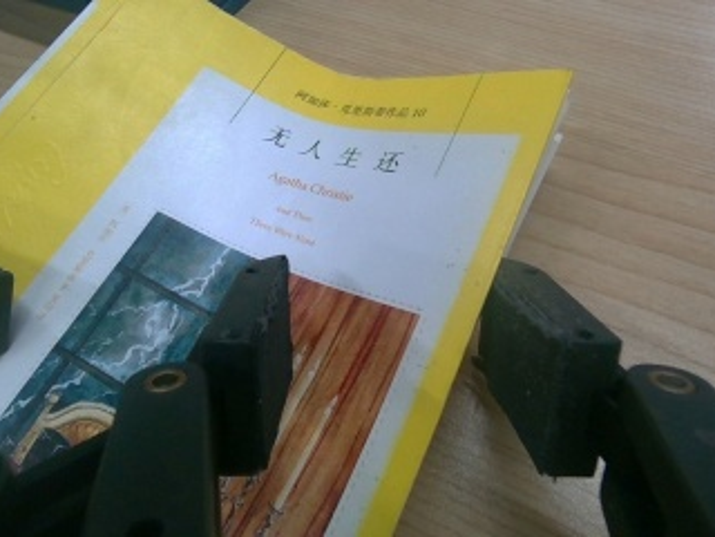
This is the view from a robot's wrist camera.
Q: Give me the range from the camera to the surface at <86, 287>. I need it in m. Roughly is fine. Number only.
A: 0.11
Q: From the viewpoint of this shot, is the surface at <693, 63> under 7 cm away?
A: Nope
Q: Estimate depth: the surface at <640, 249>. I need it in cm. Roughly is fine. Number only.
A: 12
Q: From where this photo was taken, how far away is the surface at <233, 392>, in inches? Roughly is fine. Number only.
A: 3
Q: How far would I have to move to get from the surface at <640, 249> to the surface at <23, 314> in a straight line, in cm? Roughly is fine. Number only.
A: 15
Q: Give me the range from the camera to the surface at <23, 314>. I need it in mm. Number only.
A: 102
